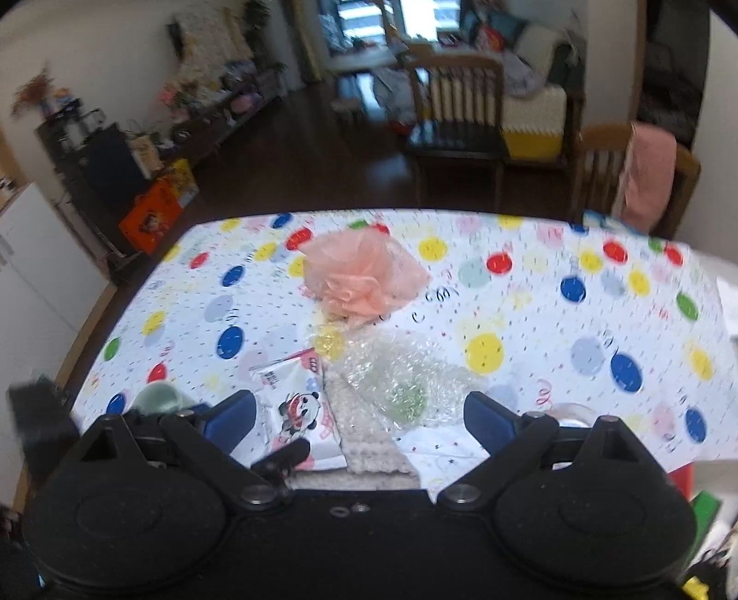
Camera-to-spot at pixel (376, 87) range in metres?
About 2.04 metres from the camera.
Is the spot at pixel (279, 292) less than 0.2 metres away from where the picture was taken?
no
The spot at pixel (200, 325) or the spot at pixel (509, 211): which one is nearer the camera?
That's the spot at pixel (200, 325).
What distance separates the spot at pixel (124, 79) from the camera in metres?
I'd say 1.80 metres.
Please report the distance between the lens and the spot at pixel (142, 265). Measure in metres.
It's about 1.97 metres away.
